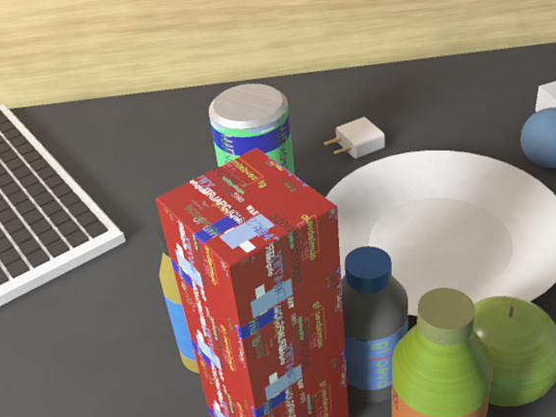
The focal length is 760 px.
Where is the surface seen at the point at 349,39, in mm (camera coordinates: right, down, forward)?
(93, -219, 990)

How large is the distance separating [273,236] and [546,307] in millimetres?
305

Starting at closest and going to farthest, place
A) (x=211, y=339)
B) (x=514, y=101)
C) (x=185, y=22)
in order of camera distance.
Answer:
(x=211, y=339)
(x=514, y=101)
(x=185, y=22)

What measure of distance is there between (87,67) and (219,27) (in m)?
0.178

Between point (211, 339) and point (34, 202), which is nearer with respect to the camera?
point (211, 339)

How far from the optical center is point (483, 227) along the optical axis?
663 mm

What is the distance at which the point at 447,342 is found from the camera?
0.403 m

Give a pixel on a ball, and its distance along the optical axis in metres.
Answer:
(552, 137), 0.686 metres

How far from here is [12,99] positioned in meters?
1.006

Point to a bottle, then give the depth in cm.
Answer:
(371,323), 49.0 cm

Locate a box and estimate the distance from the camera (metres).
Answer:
(261,301), 0.398 metres

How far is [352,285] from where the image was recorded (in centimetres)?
48.7

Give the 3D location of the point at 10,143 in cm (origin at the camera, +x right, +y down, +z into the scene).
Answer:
(-28.7, -7.0, 81.8)

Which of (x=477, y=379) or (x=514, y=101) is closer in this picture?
(x=477, y=379)

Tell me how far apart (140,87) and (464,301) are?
0.696 meters

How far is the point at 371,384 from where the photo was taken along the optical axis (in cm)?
52.7

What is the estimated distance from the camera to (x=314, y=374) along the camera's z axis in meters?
0.464

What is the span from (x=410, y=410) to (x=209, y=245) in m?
0.155

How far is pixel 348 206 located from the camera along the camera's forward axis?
68.4 cm

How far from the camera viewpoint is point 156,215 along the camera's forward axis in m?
0.724
